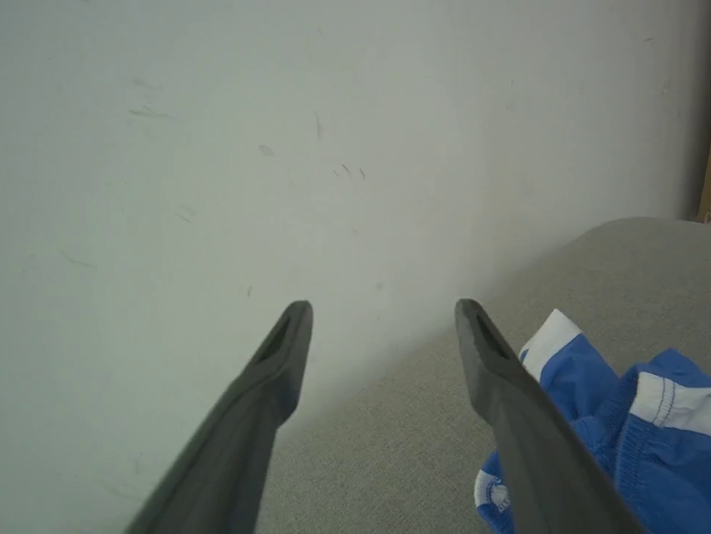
Q1. I want to know how far the spot at pixel (341,38) is from the camera. [mm]
A1. About 364 mm.

Q2. How far off is the spot at pixel (647,305) from whoever took this picture (mm)?
A2. About 354 mm.

Q3. Can you tell me whether the spot at pixel (58,87) or the spot at pixel (219,245) is closer to the camera?
A3. The spot at pixel (58,87).

Q4. Farther one, the spot at pixel (677,73) or the spot at pixel (442,31)?
A4. The spot at pixel (677,73).

Q5. How far from the camera would you say the spot at pixel (562,371) is (mm)?
A5. About 225 mm.

Q6. Could you tell me how far apart the spot at pixel (341,38) and the spot at pixel (677,73) really are (mm)?
A6. About 769 mm.

Q7. Estimate the real-world distance between the spot at pixel (562,371) and the spot at pixel (58,87). [mm]
A7. About 424 mm.

